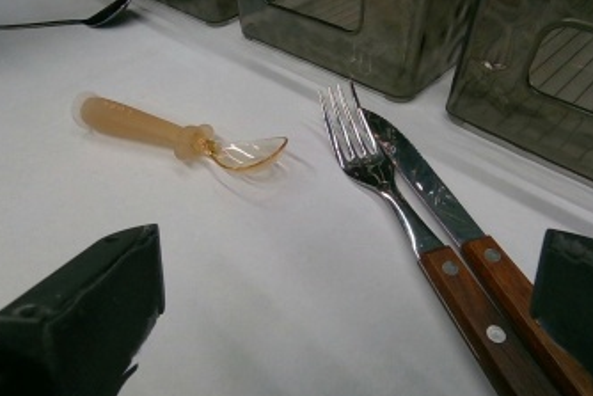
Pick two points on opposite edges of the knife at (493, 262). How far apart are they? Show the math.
Actual size ≈ 1.3 cm
Edge pixels: (477, 275), (505, 254)
Size in the image = √((505 - 477)² + (275 - 254)²) = 35 px
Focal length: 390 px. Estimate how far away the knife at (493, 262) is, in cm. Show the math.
Depth = focal length · actual size / size in the image = 390 · 1.3 / 35 = 14.5 cm
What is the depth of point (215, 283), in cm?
15.1
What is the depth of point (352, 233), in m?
0.163
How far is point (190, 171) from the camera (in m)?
0.194
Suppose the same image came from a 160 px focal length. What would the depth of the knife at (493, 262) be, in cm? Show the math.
Depth = focal length · actual size / size in the image = 160 · 1.3 / 35 = 5.9 cm
